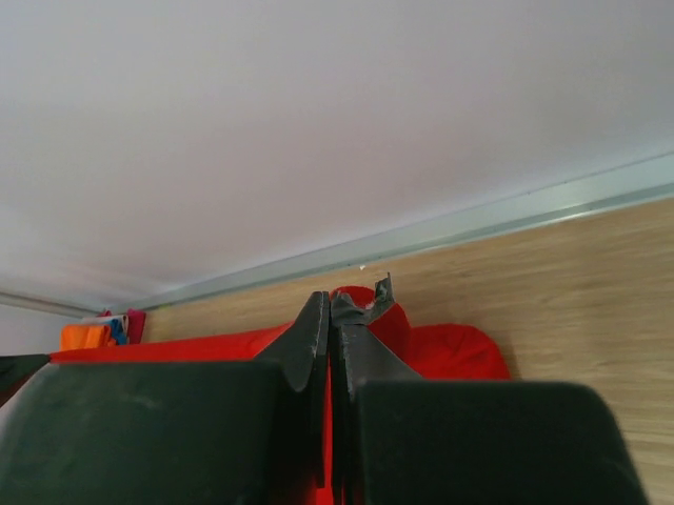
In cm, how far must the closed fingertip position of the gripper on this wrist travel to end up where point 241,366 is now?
11.5

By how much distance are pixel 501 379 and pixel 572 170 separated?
0.160 meters

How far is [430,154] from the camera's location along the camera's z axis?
298 millimetres

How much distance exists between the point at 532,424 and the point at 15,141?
40.7 centimetres

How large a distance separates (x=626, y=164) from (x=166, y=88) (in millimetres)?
310

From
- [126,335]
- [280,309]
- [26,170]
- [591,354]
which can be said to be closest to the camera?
[591,354]

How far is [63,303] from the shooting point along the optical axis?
34.94 inches

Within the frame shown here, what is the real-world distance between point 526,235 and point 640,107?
107 millimetres

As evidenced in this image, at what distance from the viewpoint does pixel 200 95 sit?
0.845 feet

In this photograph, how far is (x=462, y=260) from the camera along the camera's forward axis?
34.2 cm

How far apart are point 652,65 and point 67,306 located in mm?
1059

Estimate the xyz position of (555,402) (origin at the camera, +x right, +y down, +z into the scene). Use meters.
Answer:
(0.017, 0.012, 0.033)

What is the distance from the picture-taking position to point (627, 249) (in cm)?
26.2

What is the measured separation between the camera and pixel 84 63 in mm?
239

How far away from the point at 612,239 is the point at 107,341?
72.1 centimetres

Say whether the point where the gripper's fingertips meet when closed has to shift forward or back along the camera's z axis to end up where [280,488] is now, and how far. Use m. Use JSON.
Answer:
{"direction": "back", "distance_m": 0.104}

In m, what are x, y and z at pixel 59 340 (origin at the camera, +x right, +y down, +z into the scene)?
(-0.616, 0.195, 0.900)

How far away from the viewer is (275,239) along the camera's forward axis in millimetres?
466

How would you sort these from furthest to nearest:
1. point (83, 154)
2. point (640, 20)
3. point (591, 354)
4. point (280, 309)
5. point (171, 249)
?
1. point (171, 249)
2. point (280, 309)
3. point (83, 154)
4. point (591, 354)
5. point (640, 20)

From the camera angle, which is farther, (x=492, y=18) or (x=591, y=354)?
(x=591, y=354)

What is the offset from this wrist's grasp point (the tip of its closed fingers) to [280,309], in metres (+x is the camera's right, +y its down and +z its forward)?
(-0.065, 0.050, 0.336)

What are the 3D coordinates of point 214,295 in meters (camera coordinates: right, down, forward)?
(-0.185, 0.064, 0.612)

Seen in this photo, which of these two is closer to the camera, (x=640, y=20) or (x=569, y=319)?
(x=640, y=20)

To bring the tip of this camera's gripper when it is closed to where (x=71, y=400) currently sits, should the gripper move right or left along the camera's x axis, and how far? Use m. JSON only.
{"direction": "left", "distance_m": 0.018}

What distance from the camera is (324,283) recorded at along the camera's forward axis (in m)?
0.448

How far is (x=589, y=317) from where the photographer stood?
10.44 inches

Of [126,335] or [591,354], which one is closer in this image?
[591,354]
